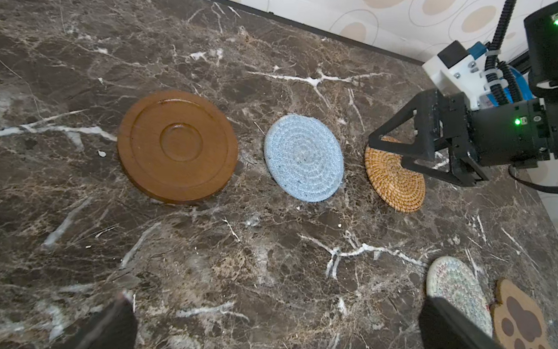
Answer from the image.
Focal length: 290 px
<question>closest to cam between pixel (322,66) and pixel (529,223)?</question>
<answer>pixel (322,66)</answer>
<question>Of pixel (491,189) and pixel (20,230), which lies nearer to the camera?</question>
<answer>pixel (20,230)</answer>
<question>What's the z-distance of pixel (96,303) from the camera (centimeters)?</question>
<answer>21.4</answer>
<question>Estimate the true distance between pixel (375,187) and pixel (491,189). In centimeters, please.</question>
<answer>27.8</answer>
